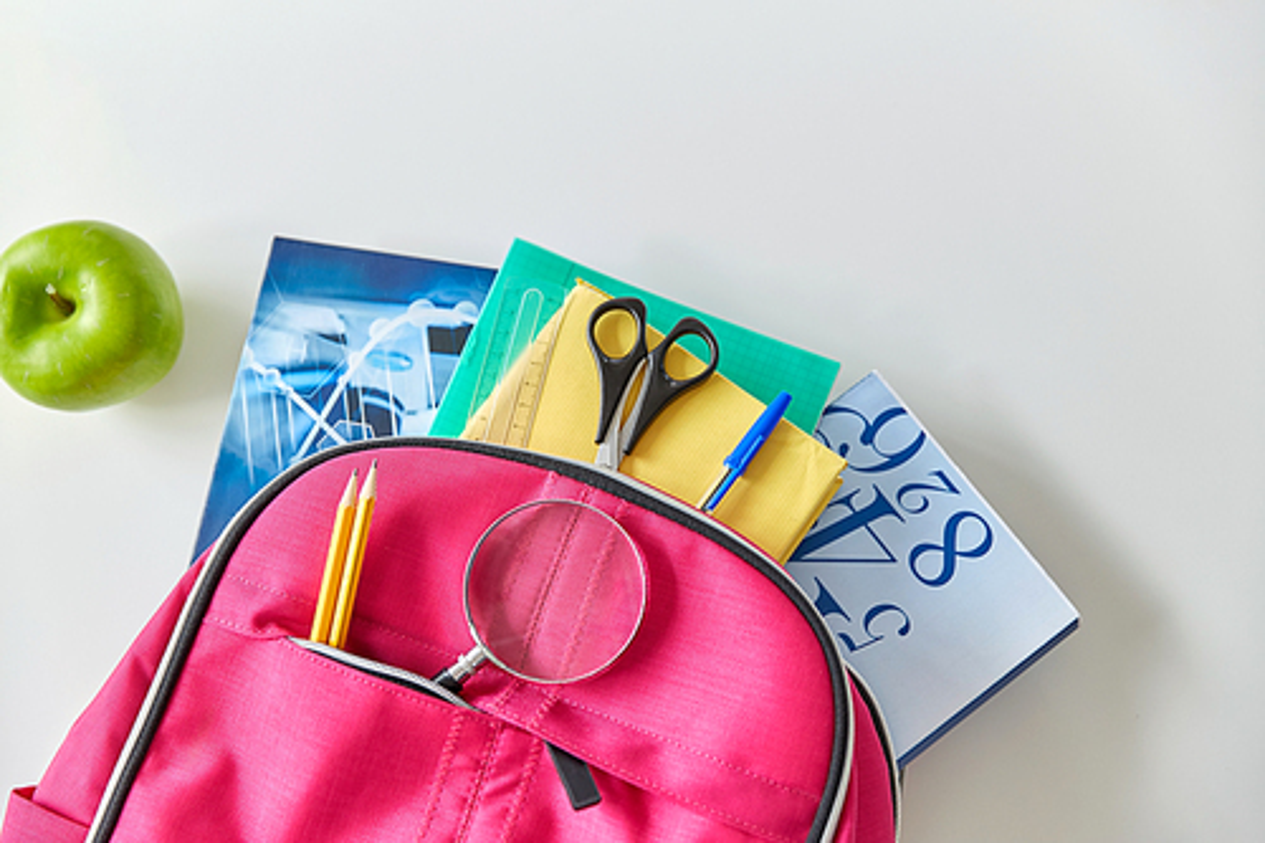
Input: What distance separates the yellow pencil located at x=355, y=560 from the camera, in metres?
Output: 0.381 metres from the camera.
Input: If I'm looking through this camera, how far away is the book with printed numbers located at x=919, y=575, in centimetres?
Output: 48.2 centimetres or so.
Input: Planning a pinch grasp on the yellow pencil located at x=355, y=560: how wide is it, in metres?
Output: Looks like 0.006 metres.
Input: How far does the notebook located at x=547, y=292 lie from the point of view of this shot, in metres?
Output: The depth is 0.503 metres.
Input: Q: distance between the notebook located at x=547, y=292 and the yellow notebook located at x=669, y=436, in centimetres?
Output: It's about 9.8 centimetres.
